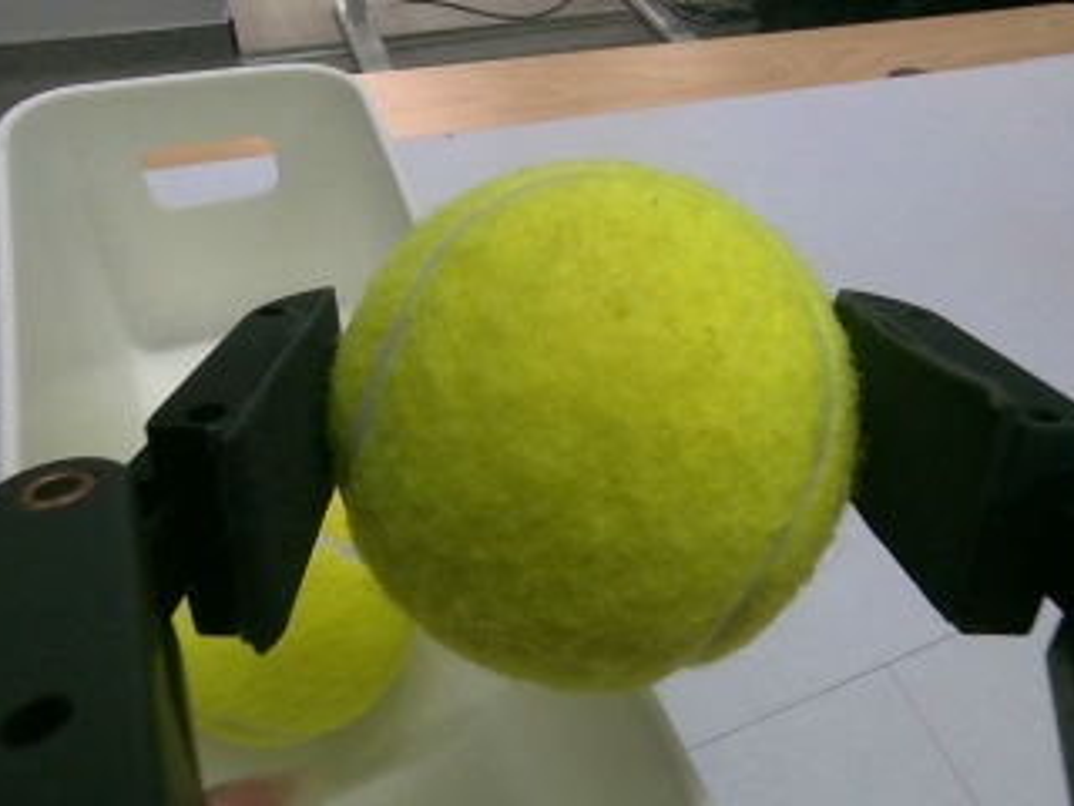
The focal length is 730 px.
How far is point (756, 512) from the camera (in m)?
0.075
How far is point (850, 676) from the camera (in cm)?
22.4
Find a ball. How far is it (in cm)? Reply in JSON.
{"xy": [599, 418], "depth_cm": 7.1}
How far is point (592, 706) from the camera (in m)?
0.147
